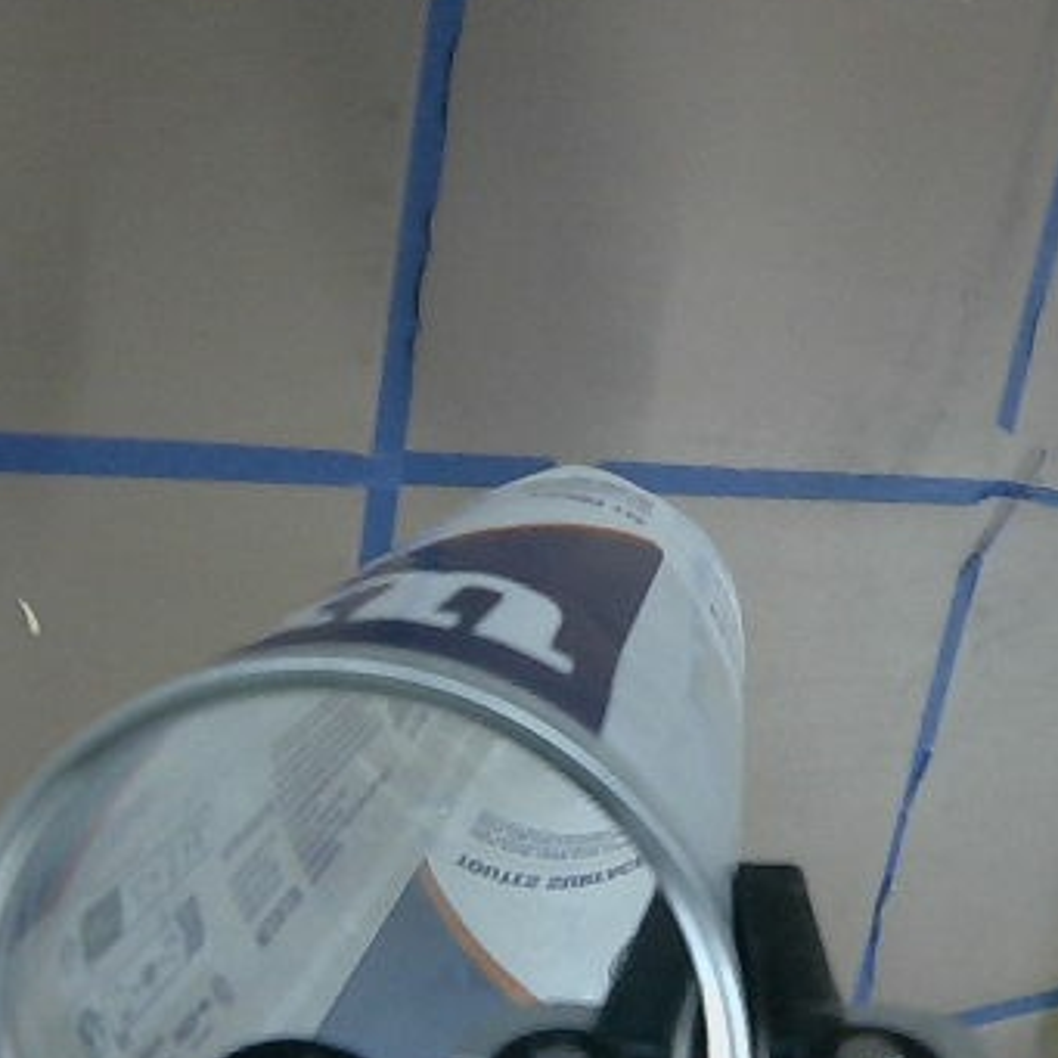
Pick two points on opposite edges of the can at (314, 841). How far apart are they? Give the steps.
Actual span ≈ 7.4 cm
Opposite edges: (21, 795), (726, 907)
Span in pixels = √((726 - 21)² + (907 - 795)²) = 714 px
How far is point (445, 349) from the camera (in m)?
0.393
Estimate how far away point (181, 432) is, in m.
0.362
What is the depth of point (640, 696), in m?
0.163
